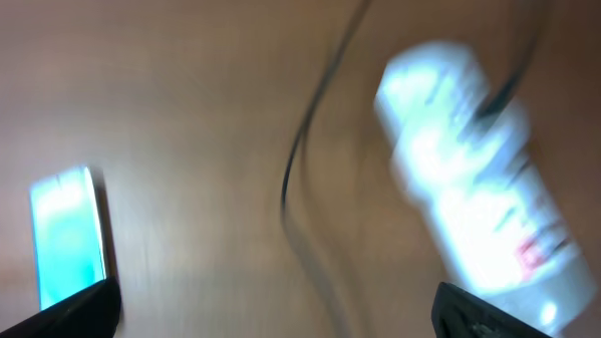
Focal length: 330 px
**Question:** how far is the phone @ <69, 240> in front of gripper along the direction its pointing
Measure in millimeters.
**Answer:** 174 mm

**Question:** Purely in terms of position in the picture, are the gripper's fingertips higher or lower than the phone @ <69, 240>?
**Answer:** lower

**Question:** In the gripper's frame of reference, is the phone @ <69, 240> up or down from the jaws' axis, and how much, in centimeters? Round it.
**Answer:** 11 cm down

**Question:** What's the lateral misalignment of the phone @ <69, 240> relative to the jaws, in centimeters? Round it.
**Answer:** 19 cm to the left

